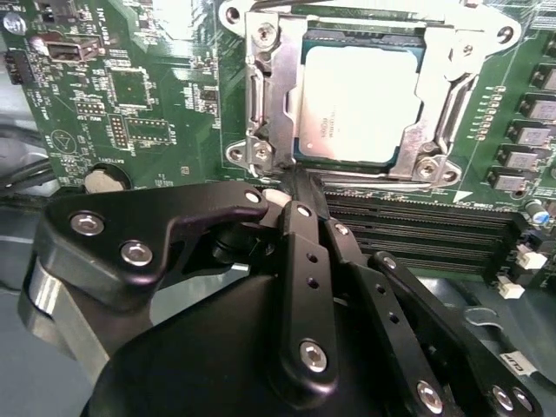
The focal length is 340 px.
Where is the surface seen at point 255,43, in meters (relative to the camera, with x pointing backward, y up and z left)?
(-0.125, 0.060, 0.008)

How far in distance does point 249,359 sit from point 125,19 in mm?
131

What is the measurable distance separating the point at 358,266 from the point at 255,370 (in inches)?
1.92

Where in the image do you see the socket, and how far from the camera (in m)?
(347, 96), 0.129 m

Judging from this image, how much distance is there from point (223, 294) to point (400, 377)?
0.132 feet

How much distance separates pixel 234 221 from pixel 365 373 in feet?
0.181

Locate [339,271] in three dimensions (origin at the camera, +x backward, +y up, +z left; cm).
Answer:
(-10.5, -2.0, -1.9)

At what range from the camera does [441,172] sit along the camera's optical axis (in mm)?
148

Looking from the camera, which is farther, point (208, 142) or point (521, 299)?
point (521, 299)

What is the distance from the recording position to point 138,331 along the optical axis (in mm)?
66

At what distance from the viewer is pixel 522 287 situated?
164mm

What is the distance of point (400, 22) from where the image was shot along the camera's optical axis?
0.381 feet

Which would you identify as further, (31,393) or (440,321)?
(31,393)

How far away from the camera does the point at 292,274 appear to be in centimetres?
8.2

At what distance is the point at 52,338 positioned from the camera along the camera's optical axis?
0.074 meters

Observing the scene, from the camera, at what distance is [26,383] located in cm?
15.0

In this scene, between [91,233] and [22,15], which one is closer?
[91,233]

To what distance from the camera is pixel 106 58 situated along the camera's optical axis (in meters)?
0.140
